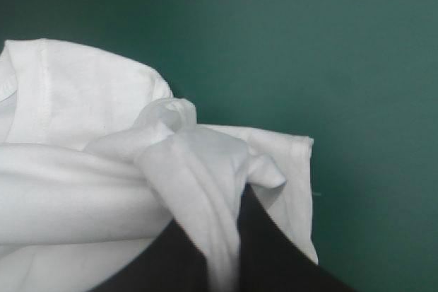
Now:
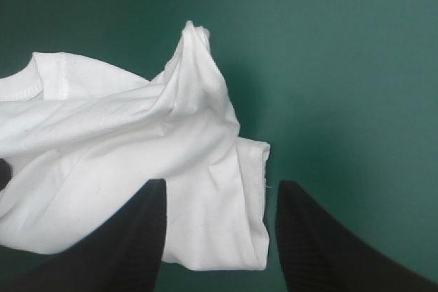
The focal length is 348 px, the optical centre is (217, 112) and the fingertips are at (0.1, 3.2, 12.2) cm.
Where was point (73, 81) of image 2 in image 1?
[57, 74]
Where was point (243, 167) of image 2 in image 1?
[283, 167]
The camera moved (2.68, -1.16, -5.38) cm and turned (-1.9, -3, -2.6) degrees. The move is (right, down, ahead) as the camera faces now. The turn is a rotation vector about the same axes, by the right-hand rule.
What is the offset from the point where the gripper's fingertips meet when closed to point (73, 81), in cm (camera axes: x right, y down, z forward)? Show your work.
In image 1: (57, 74)
Lens distortion: small
Corrected for the turn = (57, 74) rotated by (1.9, 3, 2.6) degrees = (80, 57)
Parallax in y = 57 - 81 = -24 px
Pixels from centre = 57 - 112 = -55 px
Depth = (focal length × move down - pixels from centre × move ahead) / parallax = (348 × (-1.16) - (-55) × (-5.38)) / (-24) = (-403.68 - 295.9) / (-24) = -699.58 / (-24) = 29.1 cm
Right of the camera ≈ -11.9 cm
Down from the camera ≈ -2.6 cm
Offset = (right, down, depth) - fingertips = (-11.9, -2.6, 29.1) - (0.1, 3.2, 12.2) = (-12.0, -5.8, 16.9) cm
Between the fingers? no
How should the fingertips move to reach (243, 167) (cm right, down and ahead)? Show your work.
In image 1: (283, 167)
Lens distortion: small
Corrected for the turn = (283, 167) rotated by (1.9, 3, 2.6) degrees = (299, 159)
Parallax in x = 299 - 243 = 56 px
Pixels from centre = 299 - 217 = 82 px
Depth = (focal length × move right - pixels from centre × move ahead) / parallax = (348 × 2.68 - 82 × (-5.38)) / 56 = (932.64 - (-441.16)) / 56 = 1373.8 / 56 = 24.5 cm
Right of the camera = (x - centre x) × depth / focal length = (243 - 217) × 24.5 / 348 = 1.8 cm
Down from the camera = (y - centre y) × depth / focal length = (167 - 112) × 24.5 / 348 = 3.9 cm
Offset = (right, down, depth) - fingertips = (1.8, 3.9, 24.5) - (0.1, 3.2, 12.2) = (1.7, 0.7, 12.3) cm
Between the fingers? no
